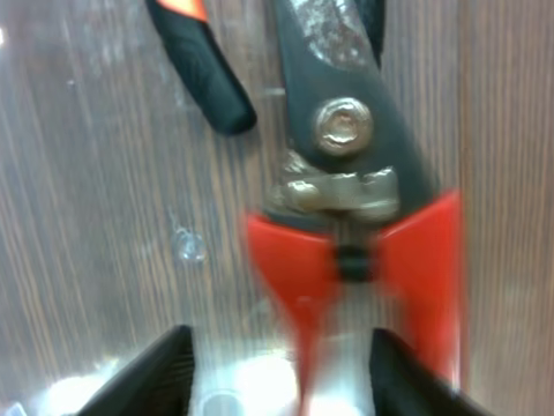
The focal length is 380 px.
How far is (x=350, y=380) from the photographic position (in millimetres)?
125

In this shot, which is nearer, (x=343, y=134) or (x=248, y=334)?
(x=343, y=134)

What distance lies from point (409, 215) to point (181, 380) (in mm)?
62

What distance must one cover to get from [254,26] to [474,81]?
6.2 centimetres

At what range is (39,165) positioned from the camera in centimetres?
10.7

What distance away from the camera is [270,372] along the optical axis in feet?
0.410

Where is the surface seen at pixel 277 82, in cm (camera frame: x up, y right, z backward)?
(3.4, 0.0, -10.3)

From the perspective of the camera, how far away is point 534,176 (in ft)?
0.358

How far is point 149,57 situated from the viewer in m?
0.100

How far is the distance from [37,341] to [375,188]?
11.7 centimetres

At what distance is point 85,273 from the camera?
0.380 feet

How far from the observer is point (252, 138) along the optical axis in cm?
10.6

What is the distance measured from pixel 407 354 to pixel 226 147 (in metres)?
0.069

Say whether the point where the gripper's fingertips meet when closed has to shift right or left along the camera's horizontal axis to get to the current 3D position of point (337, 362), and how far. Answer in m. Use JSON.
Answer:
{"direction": "right", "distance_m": 0.019}

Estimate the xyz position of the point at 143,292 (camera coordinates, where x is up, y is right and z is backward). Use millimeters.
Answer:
(-27, -42, -117)

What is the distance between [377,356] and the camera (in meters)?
0.084

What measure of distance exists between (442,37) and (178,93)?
0.073 meters

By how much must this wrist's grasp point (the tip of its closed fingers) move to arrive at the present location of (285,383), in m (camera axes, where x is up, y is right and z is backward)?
(-0.024, 0.002, -0.031)

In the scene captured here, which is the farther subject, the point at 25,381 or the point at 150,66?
the point at 25,381

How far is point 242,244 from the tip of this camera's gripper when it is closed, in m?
0.032

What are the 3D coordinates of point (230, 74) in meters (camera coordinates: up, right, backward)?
(0.032, -0.011, -0.090)

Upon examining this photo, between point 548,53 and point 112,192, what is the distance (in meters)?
0.128

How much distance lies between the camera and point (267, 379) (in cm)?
12.6

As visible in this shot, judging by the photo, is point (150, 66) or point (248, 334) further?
point (248, 334)

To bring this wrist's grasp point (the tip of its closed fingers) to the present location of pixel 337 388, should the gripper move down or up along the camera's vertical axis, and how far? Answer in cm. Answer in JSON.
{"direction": "down", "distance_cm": 2.6}
